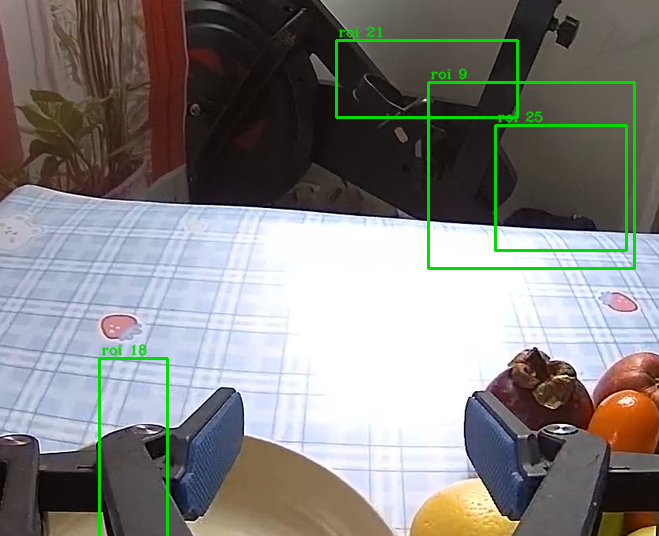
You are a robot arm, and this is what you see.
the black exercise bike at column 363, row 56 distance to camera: 105.1 cm
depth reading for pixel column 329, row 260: 44.8 cm
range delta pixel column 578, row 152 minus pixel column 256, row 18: 16.8 cm
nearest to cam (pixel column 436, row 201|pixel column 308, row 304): pixel column 308, row 304
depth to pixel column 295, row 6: 105.9 cm
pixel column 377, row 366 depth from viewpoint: 35.6 cm
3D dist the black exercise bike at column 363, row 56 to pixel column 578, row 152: 55.1 cm
